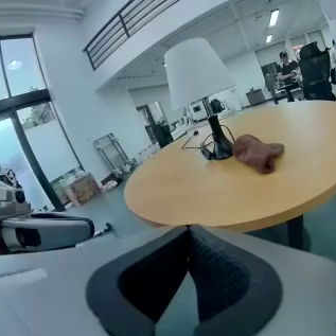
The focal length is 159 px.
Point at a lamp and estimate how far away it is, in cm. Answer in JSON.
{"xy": [200, 71], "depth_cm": 38.0}
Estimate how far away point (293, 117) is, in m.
0.575
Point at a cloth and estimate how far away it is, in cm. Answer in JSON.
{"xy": [258, 150], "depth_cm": 35.6}
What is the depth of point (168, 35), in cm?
260.0
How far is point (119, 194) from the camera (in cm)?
260.6
